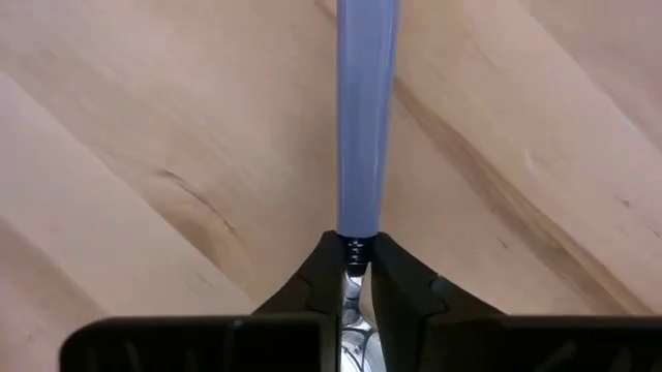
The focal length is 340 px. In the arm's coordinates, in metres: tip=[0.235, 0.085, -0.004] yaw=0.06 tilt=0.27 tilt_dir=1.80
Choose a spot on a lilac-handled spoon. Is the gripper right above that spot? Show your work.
Lilac-handled spoon: at (366, 123)
Spot straight below the gripper: (358, 229)
Gap right in the picture ≈ 0.000 m
Gap up in the picture ≈ 0.038 m
Picture right, in the arm's axes = (cos(yaw), sin(yaw)) = (cos(0.06), sin(0.06)) = (0.998, 0.060)
Picture up, in the arm's axes = (-sin(yaw), cos(yaw)) = (-0.060, 0.998)
Move = gap right · picture right + gap up · picture up = 0.000 · (0.998, 0.060) + 0.038 · (-0.060, 0.998) = (-0.002, 0.038) m
Target = tip + move = (0.235, 0.085) + (-0.002, 0.038) = (0.233, 0.123) m
Length of the move = √((-0.002)² + 0.038²) = 0.038 m
Lined up (within 0.02 m)? 0.038 ≥ 0.02, so no
